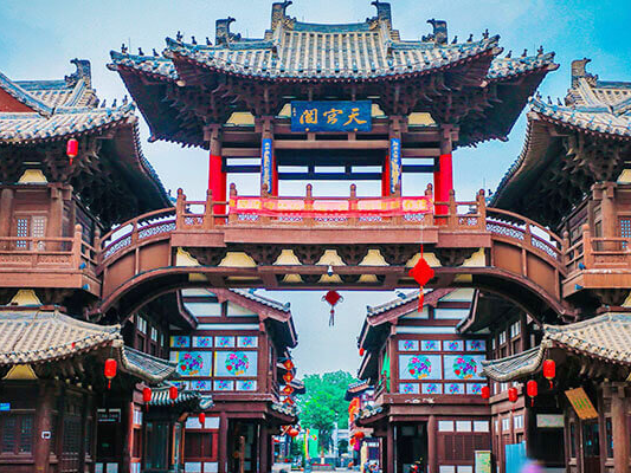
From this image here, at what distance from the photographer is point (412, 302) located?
30518 millimetres

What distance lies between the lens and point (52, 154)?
62.2 feet

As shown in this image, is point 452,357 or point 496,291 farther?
point 452,357

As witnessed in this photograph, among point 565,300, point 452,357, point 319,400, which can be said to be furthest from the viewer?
point 319,400

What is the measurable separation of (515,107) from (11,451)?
52.4 feet

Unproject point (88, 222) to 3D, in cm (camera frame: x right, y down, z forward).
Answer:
(-622, -37, 2191)

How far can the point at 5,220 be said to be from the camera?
63.2 feet

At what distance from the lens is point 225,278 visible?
20.9 m

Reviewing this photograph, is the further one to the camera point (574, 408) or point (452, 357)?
point (452, 357)

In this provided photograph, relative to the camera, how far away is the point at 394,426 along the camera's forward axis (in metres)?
33.8

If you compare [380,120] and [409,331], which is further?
[409,331]

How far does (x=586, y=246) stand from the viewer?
59.8ft

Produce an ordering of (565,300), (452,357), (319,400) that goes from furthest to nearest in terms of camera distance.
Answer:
(319,400)
(452,357)
(565,300)

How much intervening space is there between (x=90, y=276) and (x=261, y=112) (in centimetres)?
606

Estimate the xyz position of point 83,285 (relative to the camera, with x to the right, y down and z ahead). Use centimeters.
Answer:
(-543, 115, 1875)

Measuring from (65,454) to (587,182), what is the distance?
14.4 meters

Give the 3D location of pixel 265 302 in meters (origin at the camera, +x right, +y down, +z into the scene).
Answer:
(-1.99, 2.64, 31.96)

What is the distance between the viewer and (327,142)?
2112cm

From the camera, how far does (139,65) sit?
68.3ft

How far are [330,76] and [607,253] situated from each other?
8.04 meters

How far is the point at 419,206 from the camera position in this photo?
63.3 ft

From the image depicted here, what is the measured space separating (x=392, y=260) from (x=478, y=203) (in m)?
2.55

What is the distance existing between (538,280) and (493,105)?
5225 millimetres
